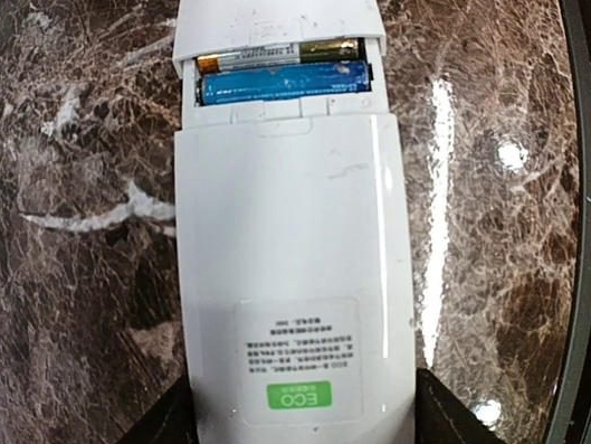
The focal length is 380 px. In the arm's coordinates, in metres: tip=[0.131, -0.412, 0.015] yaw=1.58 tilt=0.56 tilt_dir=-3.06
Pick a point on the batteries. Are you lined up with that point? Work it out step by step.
Batteries: pixel (284, 83)
Spot straight below the gripper: (305, 392)
Offset right in the image ≈ -0.003 m
Offset up in the image ≈ 0.079 m
Image right, in the arm's axes = (cos(yaw), sin(yaw)) = (cos(1.58), sin(1.58)) = (-0.009, 1.000)
Image up, in the arm's axes = (-sin(yaw), cos(yaw)) = (-1.000, -0.009)
Move = offset right × image right + offset up × image up = -0.003 × (-0.009, 1.000) + 0.079 × (-1.000, -0.009) = (-0.079, -0.004) m
Target = tip + move = (0.131, -0.412) + (-0.079, -0.004) = (0.052, -0.416) m
Distance to move = √((-0.079)² + (-0.004)²) = 0.079 m
Lined up (within 0.02 m)? 0.079 ≥ 0.02, so no
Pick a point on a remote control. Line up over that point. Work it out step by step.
Remote control: pixel (289, 244)
Spot straight below the gripper: (305, 392)
Offset right in the image ≈ -0.003 m
Offset up in the image ≈ 0.040 m
Image right, in the arm's axes = (cos(yaw), sin(yaw)) = (cos(1.58), sin(1.58)) = (-0.009, 1.000)
Image up, in the arm's axes = (-sin(yaw), cos(yaw)) = (-1.000, -0.009)
Move = offset right × image right + offset up × image up = -0.003 × (-0.009, 1.000) + 0.040 × (-1.000, -0.009) = (-0.040, -0.003) m
Target = tip + move = (0.131, -0.412) + (-0.040, -0.003) = (0.091, -0.415) m
Distance to move = √((-0.040)² + (-0.003)²) = 0.040 m
Lined up before moving (within 0.02 m)? 0.040 ≥ 0.02, so no
